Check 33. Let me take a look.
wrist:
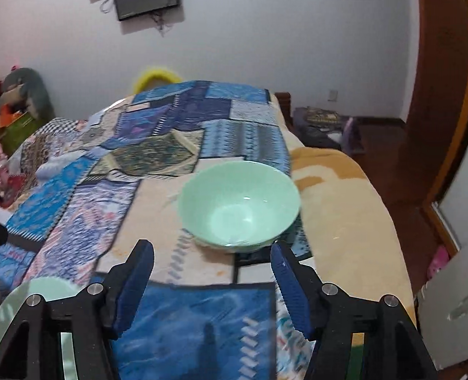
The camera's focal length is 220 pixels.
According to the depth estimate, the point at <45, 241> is 28.1cm from the camera.
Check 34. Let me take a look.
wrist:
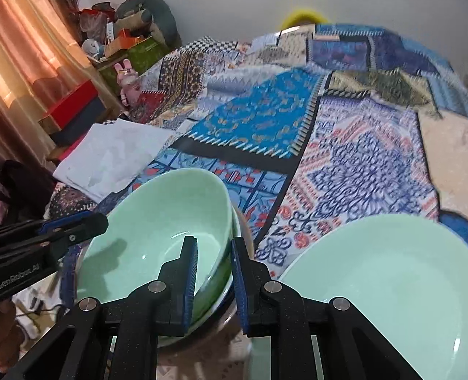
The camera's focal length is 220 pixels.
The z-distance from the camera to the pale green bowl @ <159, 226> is 19.7cm.
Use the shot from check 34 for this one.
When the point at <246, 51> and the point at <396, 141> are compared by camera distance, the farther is the point at <246, 51>.
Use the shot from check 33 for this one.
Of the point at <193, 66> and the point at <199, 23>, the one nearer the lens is the point at <199, 23>.
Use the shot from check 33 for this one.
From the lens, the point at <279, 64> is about 133.3cm away.
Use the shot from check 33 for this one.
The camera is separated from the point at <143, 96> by 73.5cm.
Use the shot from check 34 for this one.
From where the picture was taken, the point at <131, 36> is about 116.7cm away.
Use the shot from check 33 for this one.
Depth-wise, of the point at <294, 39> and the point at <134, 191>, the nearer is the point at <134, 191>.
